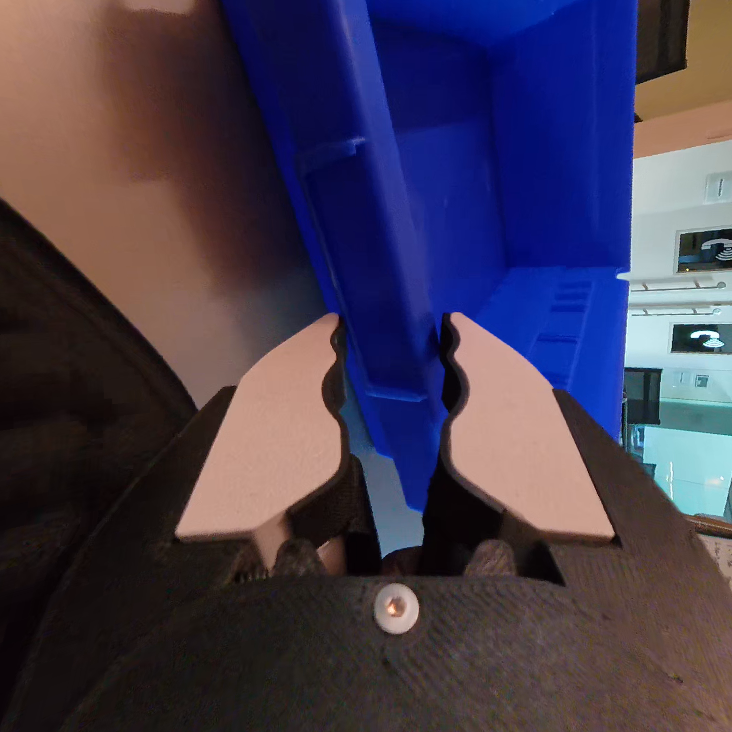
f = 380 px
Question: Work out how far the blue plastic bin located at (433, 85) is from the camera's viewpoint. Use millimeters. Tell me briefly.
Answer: Close to 212 mm.

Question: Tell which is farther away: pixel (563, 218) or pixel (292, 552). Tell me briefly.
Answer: That's pixel (563, 218).

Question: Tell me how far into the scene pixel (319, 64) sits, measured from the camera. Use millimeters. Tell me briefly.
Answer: Pixel (319, 64) sits about 85 mm away.

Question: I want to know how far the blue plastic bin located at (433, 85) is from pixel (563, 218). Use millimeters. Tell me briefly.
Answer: 170 mm or so.

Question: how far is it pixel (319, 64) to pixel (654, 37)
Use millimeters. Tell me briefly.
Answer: 2497 mm

